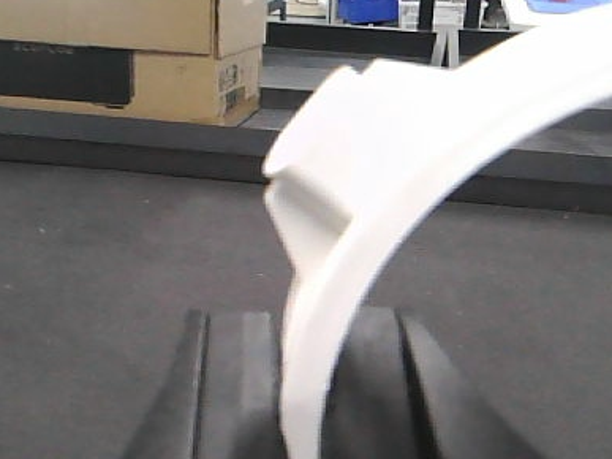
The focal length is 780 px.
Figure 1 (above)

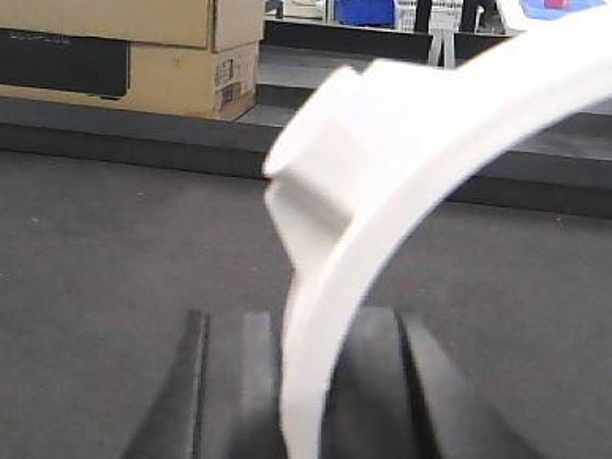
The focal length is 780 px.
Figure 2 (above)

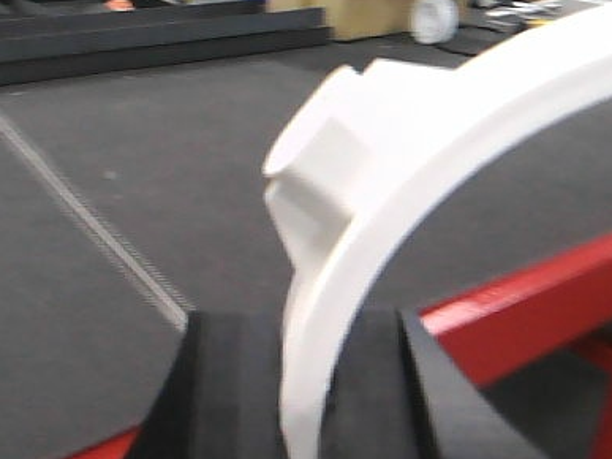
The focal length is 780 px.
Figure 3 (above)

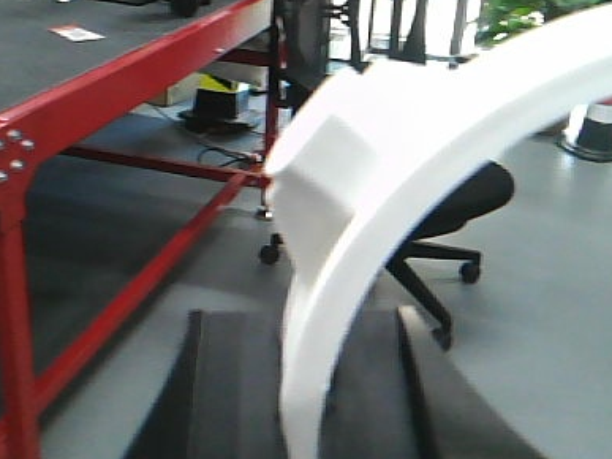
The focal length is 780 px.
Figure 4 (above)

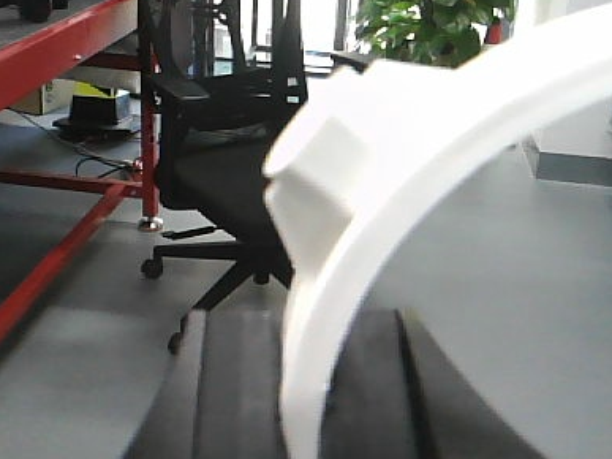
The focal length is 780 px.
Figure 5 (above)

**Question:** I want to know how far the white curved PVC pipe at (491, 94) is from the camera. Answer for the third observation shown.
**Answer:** That's 10.2 cm.

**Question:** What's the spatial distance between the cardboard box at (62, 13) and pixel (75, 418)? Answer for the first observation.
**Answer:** I get 54.9 cm.

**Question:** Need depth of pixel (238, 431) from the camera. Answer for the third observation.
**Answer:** 9.2 cm from the camera.

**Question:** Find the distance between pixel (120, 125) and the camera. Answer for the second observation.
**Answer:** That's 98.5 cm.

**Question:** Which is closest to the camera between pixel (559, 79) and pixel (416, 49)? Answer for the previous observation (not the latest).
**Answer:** That would be pixel (559, 79).

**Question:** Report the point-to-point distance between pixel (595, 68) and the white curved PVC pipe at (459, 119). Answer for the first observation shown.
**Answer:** Close to 1.5 cm.

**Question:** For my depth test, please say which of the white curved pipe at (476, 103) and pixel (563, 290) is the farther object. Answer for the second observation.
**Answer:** Pixel (563, 290) lies farther out.

